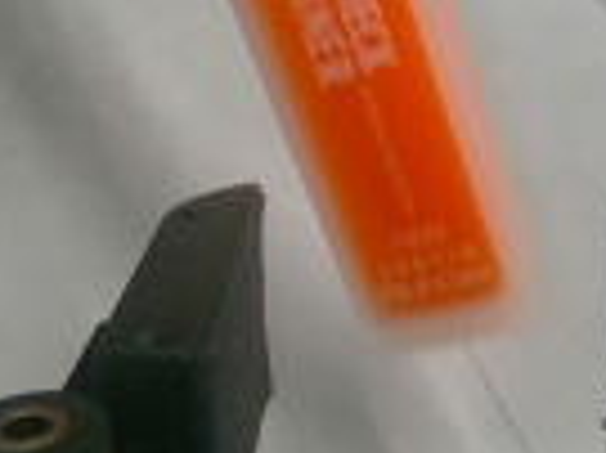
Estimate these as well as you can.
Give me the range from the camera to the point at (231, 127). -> 209 millimeters
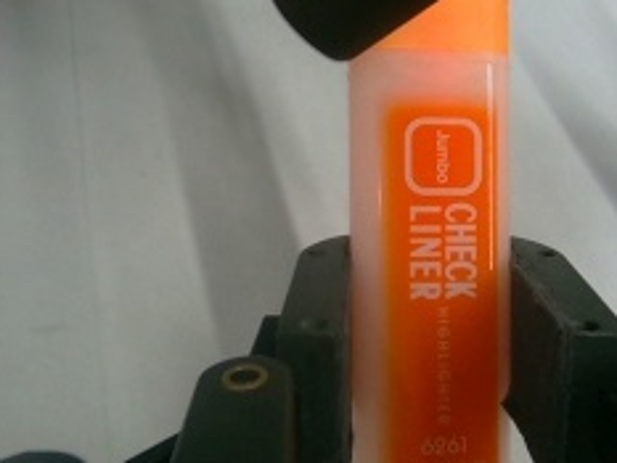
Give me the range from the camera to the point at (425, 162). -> 81 millimeters
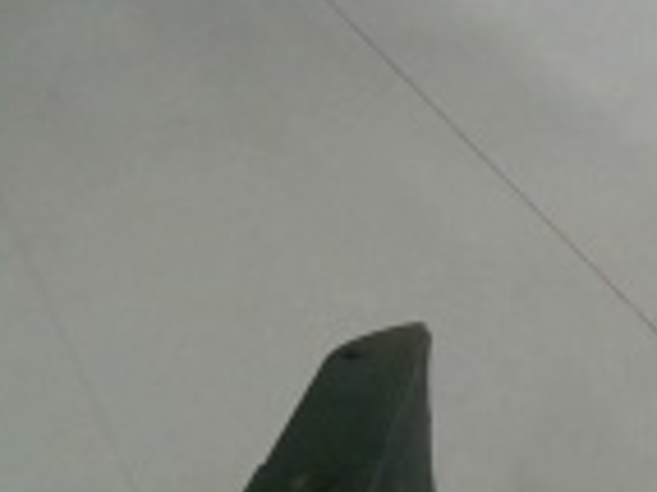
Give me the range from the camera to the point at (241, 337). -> 195 millimeters
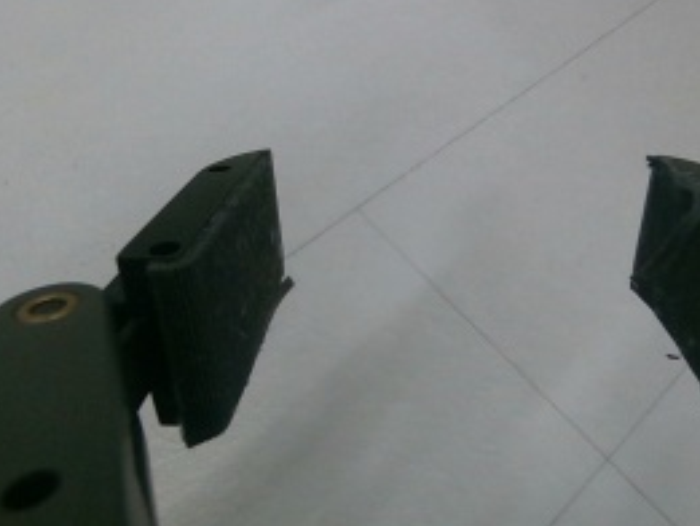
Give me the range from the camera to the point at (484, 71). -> 193 millimeters
